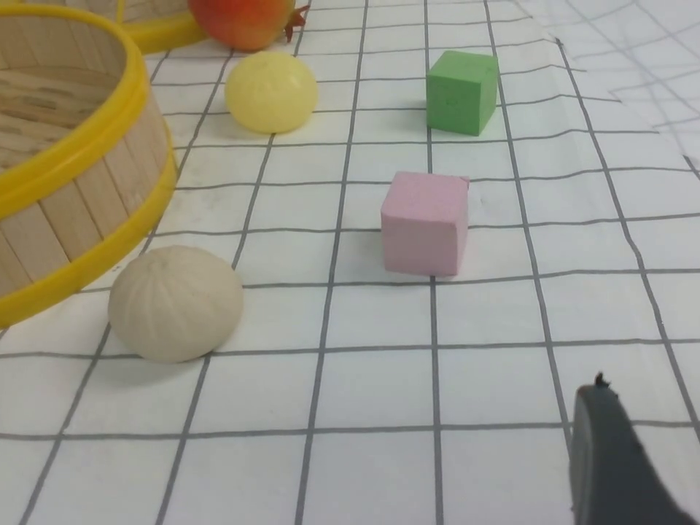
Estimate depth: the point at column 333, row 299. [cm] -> 30.0 centimetres
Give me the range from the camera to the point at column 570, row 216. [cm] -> 32.4 centimetres
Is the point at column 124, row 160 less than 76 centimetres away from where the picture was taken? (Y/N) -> Y
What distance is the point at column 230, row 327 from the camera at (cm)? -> 28.0 centimetres
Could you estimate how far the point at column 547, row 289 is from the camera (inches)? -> 11.4 inches
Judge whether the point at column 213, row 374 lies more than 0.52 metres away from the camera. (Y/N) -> N
